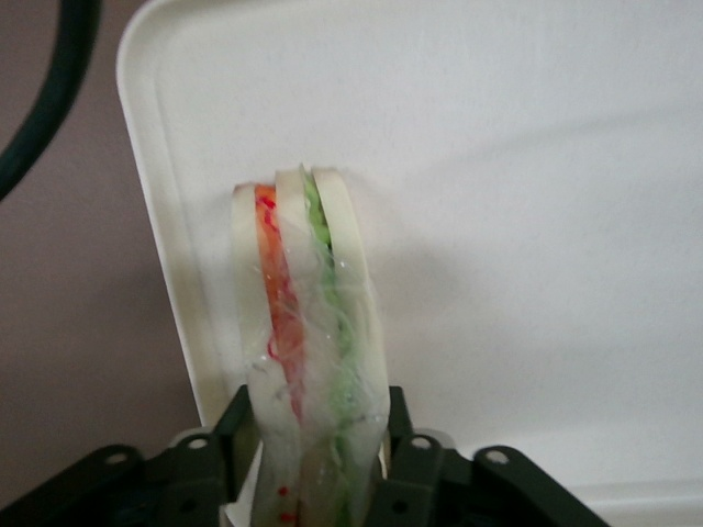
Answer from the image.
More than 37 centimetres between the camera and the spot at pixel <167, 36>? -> no
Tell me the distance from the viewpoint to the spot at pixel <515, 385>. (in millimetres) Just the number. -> 199
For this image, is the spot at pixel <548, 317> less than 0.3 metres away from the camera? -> yes
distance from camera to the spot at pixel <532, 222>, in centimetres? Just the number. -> 18.4
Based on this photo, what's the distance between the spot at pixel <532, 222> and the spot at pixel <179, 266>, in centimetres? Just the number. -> 16.2
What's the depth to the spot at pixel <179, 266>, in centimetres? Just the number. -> 20.1
